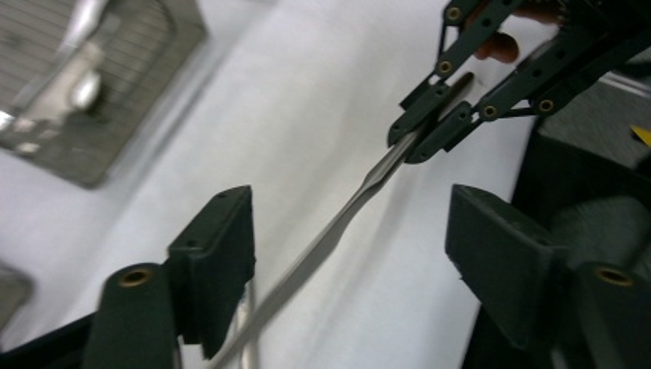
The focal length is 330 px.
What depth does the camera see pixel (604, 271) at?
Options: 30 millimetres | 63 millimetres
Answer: 63 millimetres
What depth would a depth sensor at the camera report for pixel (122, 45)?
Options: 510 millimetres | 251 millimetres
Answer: 251 millimetres
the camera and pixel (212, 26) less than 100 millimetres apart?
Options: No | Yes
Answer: No
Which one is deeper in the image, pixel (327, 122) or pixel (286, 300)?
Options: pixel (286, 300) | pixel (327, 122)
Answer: pixel (327, 122)
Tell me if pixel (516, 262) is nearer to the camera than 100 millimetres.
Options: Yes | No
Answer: Yes
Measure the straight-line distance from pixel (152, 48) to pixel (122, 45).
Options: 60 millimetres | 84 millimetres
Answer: 60 millimetres
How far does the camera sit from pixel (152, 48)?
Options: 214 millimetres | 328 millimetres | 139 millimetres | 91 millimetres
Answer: 214 millimetres
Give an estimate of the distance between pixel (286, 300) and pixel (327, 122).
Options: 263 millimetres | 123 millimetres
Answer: 123 millimetres
